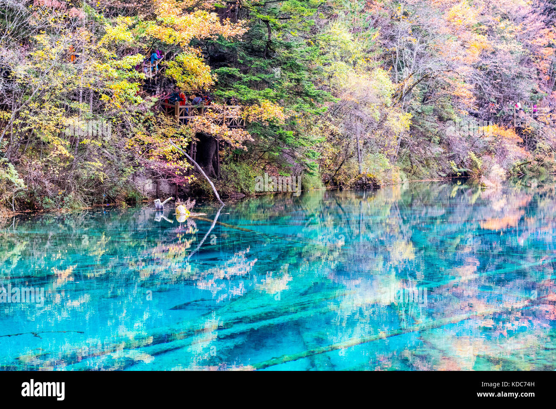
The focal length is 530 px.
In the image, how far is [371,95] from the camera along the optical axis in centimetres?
2884

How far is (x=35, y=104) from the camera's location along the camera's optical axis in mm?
15828

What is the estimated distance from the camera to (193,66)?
1959 cm

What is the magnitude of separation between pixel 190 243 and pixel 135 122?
8252mm

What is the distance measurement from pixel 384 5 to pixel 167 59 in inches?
843

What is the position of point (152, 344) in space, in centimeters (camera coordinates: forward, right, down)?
(594, -140, 156)

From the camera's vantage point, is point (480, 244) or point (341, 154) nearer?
point (480, 244)

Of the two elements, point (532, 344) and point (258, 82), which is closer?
point (532, 344)

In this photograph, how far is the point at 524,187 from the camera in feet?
110

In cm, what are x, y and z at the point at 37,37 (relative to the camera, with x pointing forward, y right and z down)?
(1510, -680, -471)

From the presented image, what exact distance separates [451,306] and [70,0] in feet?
51.5

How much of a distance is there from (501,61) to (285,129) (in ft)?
92.0

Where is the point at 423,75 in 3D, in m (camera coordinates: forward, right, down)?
(37.31, 10.15, -9.01)

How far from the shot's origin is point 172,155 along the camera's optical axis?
19.6 meters

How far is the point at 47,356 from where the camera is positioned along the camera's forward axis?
5543mm

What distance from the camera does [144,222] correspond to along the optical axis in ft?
52.7

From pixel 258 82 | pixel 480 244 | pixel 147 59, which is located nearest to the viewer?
pixel 480 244

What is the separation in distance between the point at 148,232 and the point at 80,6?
8607mm

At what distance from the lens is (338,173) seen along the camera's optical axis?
3164cm

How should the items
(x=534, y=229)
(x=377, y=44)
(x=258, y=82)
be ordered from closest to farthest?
(x=534, y=229) → (x=258, y=82) → (x=377, y=44)

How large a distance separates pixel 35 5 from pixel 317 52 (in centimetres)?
1143

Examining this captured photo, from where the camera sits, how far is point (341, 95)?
93.6 ft

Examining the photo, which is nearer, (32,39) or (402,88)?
(32,39)
